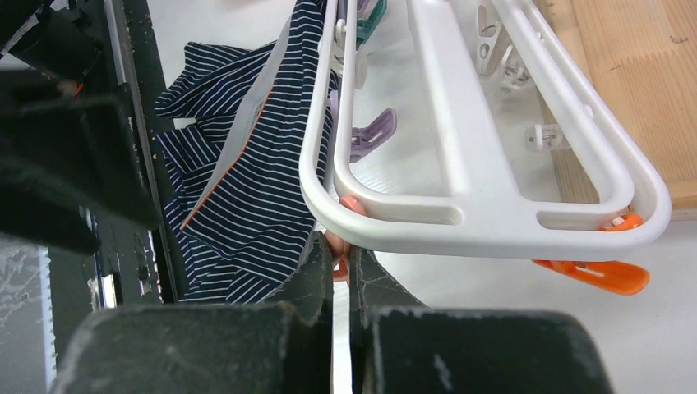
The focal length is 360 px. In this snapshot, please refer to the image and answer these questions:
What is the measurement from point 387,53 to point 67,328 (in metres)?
0.388

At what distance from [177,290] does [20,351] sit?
0.164m

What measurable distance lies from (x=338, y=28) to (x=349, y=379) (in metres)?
0.169

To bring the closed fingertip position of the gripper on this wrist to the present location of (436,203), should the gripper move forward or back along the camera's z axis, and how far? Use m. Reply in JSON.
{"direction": "back", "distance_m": 0.030}

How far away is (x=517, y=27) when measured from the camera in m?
0.178

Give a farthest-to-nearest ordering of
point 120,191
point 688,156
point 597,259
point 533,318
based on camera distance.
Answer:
point 688,156, point 120,191, point 597,259, point 533,318

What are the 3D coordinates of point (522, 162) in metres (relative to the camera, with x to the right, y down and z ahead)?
(0.136, -0.027, 0.273)

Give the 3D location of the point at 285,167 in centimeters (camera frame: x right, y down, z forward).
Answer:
(-5.0, -2.5, 29.0)

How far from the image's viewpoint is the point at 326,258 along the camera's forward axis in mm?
110

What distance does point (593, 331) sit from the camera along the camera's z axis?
0.235 m

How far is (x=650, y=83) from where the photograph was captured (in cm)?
26.3

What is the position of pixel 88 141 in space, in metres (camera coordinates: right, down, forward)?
(-0.136, -0.030, 0.185)

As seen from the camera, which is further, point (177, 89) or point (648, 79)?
point (177, 89)

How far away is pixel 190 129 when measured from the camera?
349 mm

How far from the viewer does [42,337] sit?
12.93 inches

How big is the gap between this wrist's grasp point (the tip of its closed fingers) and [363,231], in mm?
39

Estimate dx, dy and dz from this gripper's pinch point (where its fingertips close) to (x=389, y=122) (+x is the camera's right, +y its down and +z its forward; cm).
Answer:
(2.6, -6.0, 5.1)

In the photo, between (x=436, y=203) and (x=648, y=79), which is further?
(x=648, y=79)

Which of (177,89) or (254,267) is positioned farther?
(177,89)

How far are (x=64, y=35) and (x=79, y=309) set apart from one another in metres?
0.278

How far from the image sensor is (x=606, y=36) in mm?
280

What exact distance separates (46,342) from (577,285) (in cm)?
45.2

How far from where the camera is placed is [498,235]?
0.367ft

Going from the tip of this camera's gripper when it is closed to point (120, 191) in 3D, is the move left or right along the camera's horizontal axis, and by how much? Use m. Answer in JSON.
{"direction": "left", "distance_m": 0.126}

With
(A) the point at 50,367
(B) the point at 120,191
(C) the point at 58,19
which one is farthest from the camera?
(C) the point at 58,19

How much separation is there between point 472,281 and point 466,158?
0.158 metres

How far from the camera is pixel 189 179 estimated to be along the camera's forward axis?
13.33 inches
